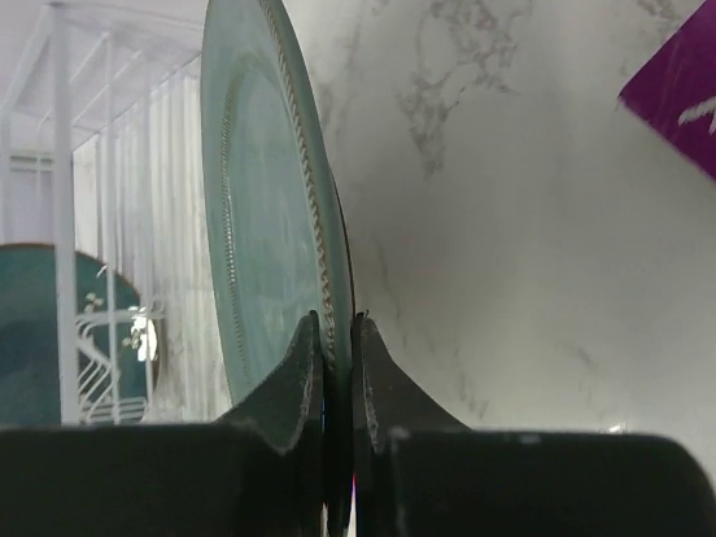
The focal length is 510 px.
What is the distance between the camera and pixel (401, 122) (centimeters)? 25.2 cm.
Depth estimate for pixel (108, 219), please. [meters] 0.638 m.
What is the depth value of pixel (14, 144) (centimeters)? 71.1 cm.
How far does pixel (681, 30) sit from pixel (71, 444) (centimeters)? 16.3 cm.
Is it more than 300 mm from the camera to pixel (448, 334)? No.
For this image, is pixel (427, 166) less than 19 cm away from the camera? No.
